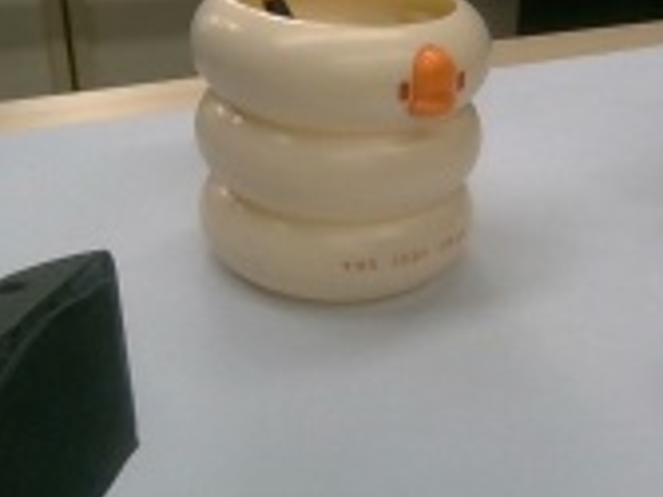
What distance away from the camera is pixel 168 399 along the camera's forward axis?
0.27 metres

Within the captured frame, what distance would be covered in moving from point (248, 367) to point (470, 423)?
7.2 cm

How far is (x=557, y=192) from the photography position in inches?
15.24

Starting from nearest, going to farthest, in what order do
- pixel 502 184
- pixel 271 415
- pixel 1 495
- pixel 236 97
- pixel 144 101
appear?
pixel 1 495, pixel 271 415, pixel 236 97, pixel 502 184, pixel 144 101

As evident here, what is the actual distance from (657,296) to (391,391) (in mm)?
118

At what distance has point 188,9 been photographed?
1.57m

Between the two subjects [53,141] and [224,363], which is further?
[53,141]

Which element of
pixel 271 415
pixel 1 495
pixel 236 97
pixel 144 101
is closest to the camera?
pixel 1 495

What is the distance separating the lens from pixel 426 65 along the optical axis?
26.0 cm

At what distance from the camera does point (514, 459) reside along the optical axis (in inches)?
9.52

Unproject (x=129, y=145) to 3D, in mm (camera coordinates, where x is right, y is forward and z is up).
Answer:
(-93, 418, 49)

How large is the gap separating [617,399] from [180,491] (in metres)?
0.13

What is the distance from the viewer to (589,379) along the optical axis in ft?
0.89

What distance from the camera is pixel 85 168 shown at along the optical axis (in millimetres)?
395

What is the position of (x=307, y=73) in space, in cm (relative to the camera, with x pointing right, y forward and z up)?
(-0.6, 26.1, 5.3)

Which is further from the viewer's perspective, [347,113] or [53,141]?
[53,141]

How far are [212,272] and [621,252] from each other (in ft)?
0.53

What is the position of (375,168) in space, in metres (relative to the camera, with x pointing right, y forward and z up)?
(0.015, 0.276, 0.026)

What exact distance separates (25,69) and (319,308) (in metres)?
1.30

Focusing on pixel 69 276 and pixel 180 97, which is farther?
pixel 180 97

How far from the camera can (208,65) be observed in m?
0.28

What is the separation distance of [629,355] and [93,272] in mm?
237

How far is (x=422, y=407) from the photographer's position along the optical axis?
261 mm
